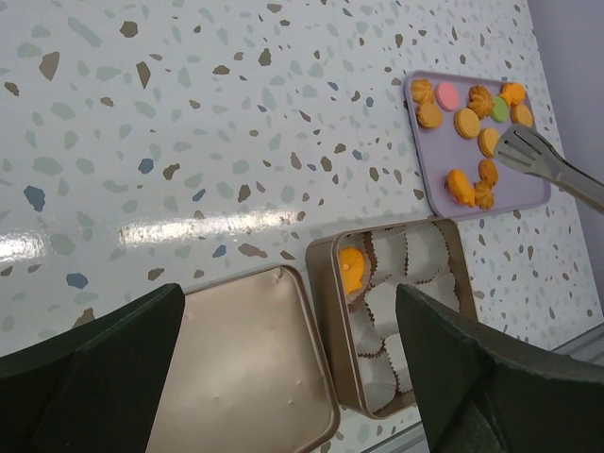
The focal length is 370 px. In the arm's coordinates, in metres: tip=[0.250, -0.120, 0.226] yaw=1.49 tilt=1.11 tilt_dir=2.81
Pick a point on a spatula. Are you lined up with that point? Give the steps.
Spatula: at (523, 150)
Going straight down, the gripper lands at: (187, 299)
Offset right in the picture ≈ 0.312 m
Offset up in the picture ≈ 0.158 m
Picture right, in the arm's axes = (cos(yaw), sin(yaw)) = (cos(1.49), sin(1.49)) = (0.081, 0.997)
Picture up, in the arm's axes = (-sin(yaw), cos(yaw)) = (-0.997, 0.081)
Move = offset right · picture right + offset up · picture up = 0.312 · (0.081, 0.997) + 0.158 · (-0.997, 0.081) = (-0.132, 0.324) m
Goal = tip + move = (0.250, -0.120) + (-0.132, 0.324) = (0.118, 0.204) m
Distance to move = √((-0.132)² + 0.324²) = 0.350 m
Lined up (within 0.02 m)? 0.350 ≥ 0.02, so no
